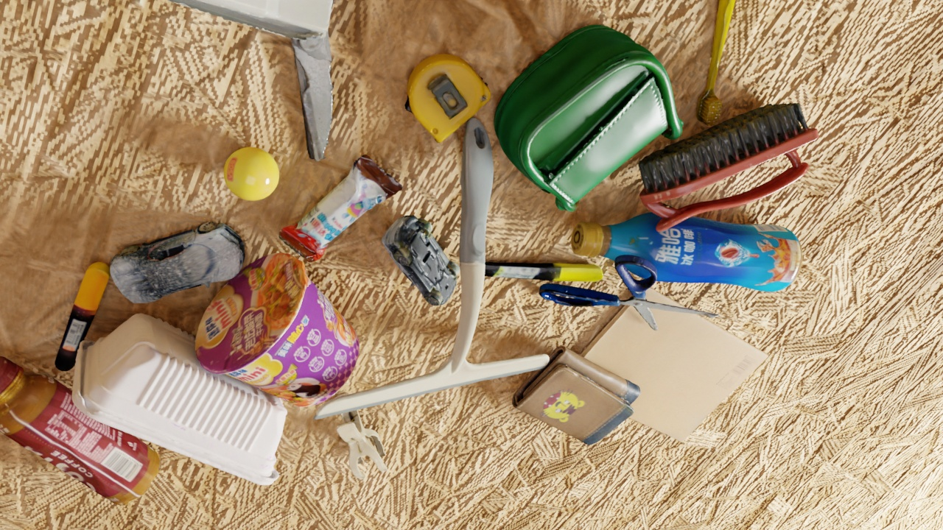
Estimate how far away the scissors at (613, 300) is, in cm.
63.1
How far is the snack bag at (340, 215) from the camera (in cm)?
55.1
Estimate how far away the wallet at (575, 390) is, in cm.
71.7
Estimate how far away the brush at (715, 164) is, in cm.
57.2
